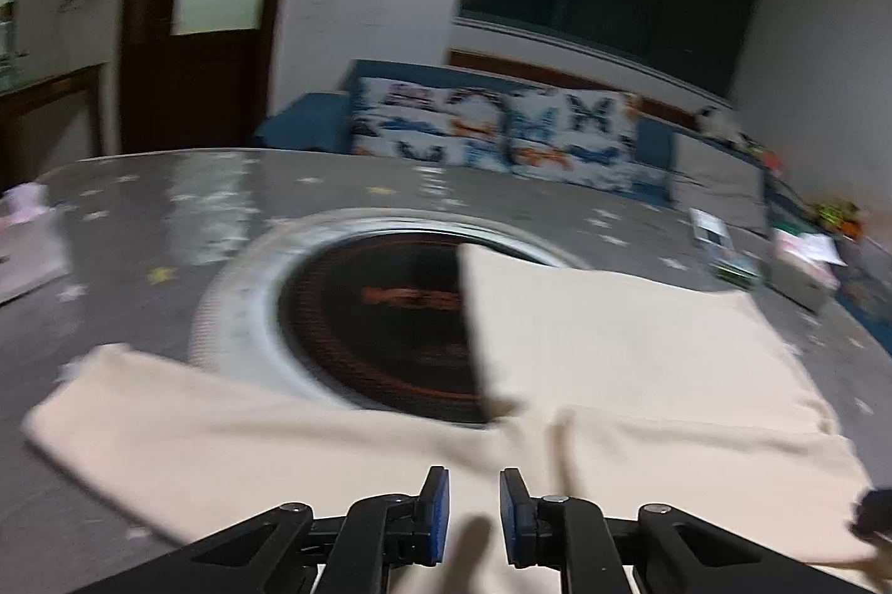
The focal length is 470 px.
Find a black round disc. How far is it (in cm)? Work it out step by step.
Position in the image: (371, 316)
Edge pixels: (286, 342), (465, 325)
Size in the image = sqrt((465 - 286)^2 + (342 - 325)^2) = 180 px
Actual size: about 11.3 cm
Depth = focal length * actual size / size in the image = 470 * 11.3 / 180 = 29.5 cm
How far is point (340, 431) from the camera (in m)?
0.206
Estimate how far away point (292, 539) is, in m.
0.076
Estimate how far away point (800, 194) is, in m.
2.094
